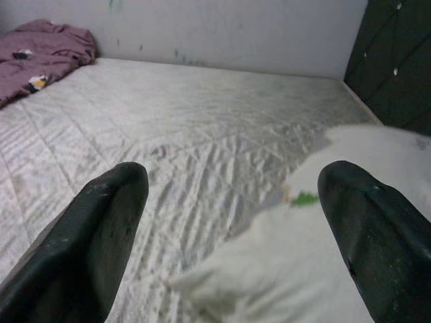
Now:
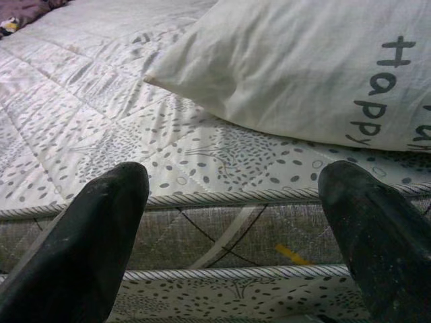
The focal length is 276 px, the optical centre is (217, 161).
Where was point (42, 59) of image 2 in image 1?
[65, 150]
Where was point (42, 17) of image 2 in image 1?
[69, 74]
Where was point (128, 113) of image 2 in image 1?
[139, 275]
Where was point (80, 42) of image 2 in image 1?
[102, 135]
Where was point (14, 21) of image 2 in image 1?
[43, 79]
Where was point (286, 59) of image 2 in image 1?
out of view
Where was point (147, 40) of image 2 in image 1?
[164, 154]
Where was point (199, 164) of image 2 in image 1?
out of view
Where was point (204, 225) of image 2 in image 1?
out of view
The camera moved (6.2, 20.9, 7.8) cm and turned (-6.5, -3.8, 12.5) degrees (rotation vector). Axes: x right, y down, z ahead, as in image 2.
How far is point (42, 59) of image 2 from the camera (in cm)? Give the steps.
Match in image 1: (65, 150)
Lens distortion: small
With the camera's turn undone = (65, 150) rotated by (6.5, 3.8, -12.5) degrees = (85, 150)
Disparity in y = 150 − 59 = 91 px
Pixels from centre = 150 − 161 = -11 px
Depth = (focal length × move down − pixels from centre × move ahead) ÷ disparity = (276 × 20.9 − (-11) × 7.8) ÷ 91 = (5768.4 − (-85.8)) ÷ 91 = 5854.2 ÷ 91 = 64.3 cm
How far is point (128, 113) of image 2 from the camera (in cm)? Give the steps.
Match in image 1: (139, 275)
Lens distortion: small
With the camera's turn undone = (139, 275) rotated by (6.5, 3.8, -12.5) degrees = (183, 250)
Disparity in y = 250 − 113 = 137 px
Pixels from centre = 250 − 161 = 89 px
Depth = (focal length × move down − pixels from centre × move ahead) ÷ disparity = (276 × 20.9 − 89 × 7.8) ÷ 137 = (5768.4 − 694.2) ÷ 137 = 5074.2 ÷ 137 = 37.0 cm
